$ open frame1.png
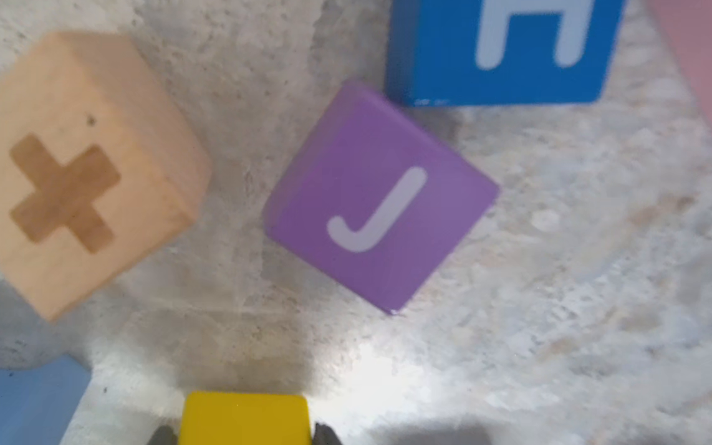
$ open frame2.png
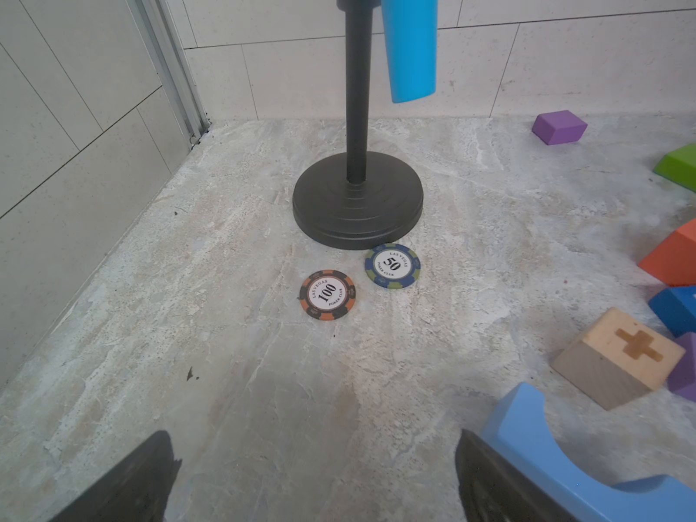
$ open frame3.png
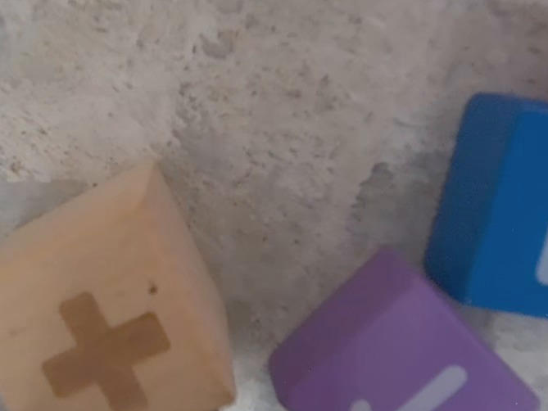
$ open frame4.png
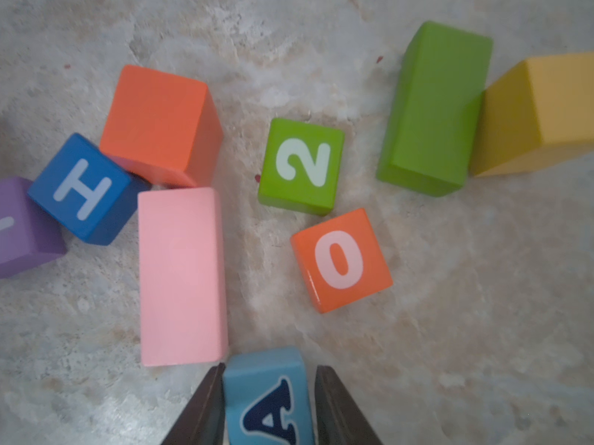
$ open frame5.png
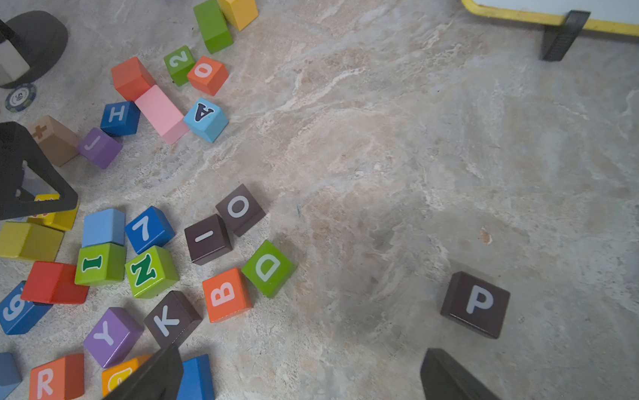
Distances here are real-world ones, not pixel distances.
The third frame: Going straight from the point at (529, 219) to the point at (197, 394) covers 2.1 in.
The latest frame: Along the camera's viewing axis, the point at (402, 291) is 7.5 in out.
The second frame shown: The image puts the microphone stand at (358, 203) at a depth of 9.5 in.
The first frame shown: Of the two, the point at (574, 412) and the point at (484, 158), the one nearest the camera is the point at (484, 158).
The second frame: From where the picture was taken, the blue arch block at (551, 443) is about 4.8 in away.
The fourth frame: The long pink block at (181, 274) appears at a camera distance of 3.5 in.
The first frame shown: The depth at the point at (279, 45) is 2.9 in.
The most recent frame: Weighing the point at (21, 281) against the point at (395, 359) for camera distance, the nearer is the point at (395, 359).
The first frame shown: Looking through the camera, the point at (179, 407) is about 4.0 in away.
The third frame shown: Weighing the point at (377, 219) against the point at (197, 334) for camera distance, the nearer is the point at (197, 334).
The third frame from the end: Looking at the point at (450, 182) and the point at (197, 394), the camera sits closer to the point at (197, 394).
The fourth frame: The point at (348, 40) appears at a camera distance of 5.1 in.
